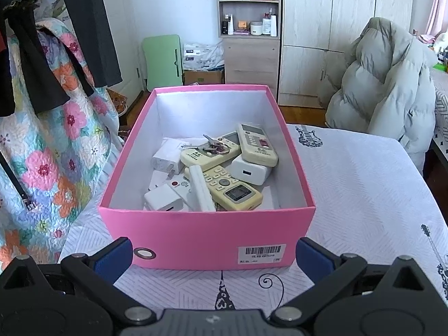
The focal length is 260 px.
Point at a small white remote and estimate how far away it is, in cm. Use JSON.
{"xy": [231, 193], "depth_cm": 35.6}
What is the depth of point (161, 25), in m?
2.026
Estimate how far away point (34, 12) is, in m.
0.658
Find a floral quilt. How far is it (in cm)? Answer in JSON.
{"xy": [49, 157], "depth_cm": 77.2}
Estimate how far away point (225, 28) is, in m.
1.805
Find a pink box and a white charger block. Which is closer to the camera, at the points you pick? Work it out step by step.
Pink box: at (184, 241), depth ≈ 24.4 cm
White charger block: at (251, 173), depth ≈ 36.7 cm
Depths: 24.4 < 36.7
Closer to the camera: pink box
